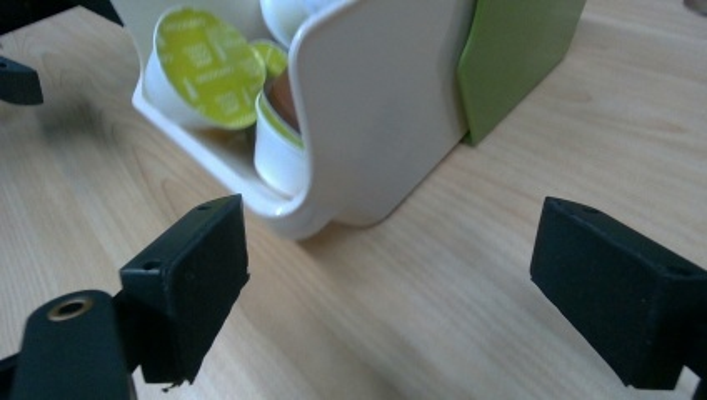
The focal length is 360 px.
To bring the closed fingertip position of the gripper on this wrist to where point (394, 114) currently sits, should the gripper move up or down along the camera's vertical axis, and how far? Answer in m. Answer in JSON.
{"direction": "up", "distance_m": 0.040}

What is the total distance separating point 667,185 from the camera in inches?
7.10

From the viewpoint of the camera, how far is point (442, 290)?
159 millimetres

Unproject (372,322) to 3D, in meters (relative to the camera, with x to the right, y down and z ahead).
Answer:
(0.008, 0.052, 0.154)

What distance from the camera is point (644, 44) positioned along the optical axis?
0.26 m

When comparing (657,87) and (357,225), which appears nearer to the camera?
(357,225)

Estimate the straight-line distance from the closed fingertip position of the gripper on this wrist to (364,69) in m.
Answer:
0.05

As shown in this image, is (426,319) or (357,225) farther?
(357,225)

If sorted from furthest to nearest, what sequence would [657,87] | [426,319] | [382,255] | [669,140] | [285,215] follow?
1. [657,87]
2. [669,140]
3. [382,255]
4. [426,319]
5. [285,215]

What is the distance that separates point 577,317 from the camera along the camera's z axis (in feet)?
0.26

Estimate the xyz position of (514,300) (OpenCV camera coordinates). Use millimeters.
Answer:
(68, 43, 153)

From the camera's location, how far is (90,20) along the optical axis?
40.5cm

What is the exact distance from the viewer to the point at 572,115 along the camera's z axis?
220 millimetres

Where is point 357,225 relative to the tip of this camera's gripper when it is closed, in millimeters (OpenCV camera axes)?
(-6, 6, 67)

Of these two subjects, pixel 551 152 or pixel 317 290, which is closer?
pixel 317 290

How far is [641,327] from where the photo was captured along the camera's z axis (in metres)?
0.06

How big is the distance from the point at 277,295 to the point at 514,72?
16.9cm

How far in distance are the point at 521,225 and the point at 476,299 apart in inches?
1.82

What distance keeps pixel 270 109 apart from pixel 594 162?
6.78 inches

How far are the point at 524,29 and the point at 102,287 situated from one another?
24.6 centimetres

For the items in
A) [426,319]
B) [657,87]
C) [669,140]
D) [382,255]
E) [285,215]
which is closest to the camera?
[285,215]

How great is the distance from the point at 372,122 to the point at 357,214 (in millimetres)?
49

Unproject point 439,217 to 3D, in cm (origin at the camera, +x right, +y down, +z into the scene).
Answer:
(4.4, 0.9, 18.4)

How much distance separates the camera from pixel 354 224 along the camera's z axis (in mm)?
175

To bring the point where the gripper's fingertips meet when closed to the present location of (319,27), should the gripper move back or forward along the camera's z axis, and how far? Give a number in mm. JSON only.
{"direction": "back", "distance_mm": 20}

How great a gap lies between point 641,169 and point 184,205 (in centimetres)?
25.1

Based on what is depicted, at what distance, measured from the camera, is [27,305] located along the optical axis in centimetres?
17.8
